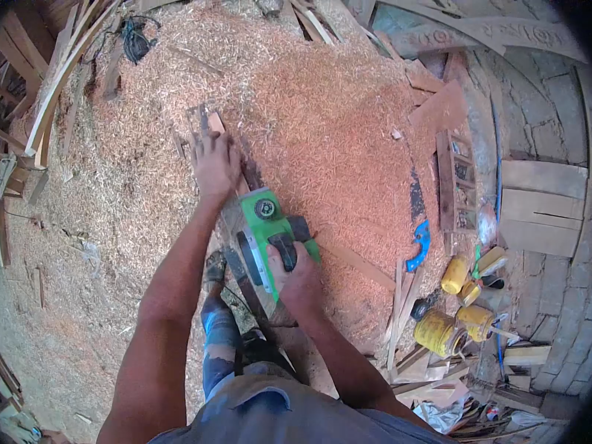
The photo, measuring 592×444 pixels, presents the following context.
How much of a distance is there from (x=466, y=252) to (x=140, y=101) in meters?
1.40

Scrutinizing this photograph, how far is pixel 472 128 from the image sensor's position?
748mm

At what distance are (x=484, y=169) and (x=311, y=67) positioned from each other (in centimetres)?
93.0

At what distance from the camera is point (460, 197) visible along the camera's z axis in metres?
0.69

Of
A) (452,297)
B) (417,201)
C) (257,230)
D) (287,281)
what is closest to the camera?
(287,281)

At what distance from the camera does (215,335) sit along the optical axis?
64.9cm

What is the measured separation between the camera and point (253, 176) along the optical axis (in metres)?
0.56

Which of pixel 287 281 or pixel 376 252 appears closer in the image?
pixel 287 281

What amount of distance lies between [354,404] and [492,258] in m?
0.95

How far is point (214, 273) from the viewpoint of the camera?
3.877 ft

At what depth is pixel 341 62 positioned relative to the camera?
0.59 metres

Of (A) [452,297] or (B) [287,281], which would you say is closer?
(B) [287,281]

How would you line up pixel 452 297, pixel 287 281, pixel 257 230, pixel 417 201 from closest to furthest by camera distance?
pixel 287 281 → pixel 257 230 → pixel 417 201 → pixel 452 297

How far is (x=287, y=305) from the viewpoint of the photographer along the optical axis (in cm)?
37.7

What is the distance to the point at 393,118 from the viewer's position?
24.62 inches

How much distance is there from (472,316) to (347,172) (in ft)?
3.06

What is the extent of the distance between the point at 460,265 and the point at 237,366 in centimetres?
87.6

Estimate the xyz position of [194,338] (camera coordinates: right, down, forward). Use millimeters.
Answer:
(-593, 694, 1121)

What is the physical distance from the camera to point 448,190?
64.5 centimetres

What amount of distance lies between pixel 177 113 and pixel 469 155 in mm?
1015

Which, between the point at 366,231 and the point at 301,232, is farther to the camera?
the point at 366,231

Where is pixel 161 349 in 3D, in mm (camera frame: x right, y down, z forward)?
(-144, 139, 186)

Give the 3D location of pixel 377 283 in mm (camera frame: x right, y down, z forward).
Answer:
(264, 195, 682)
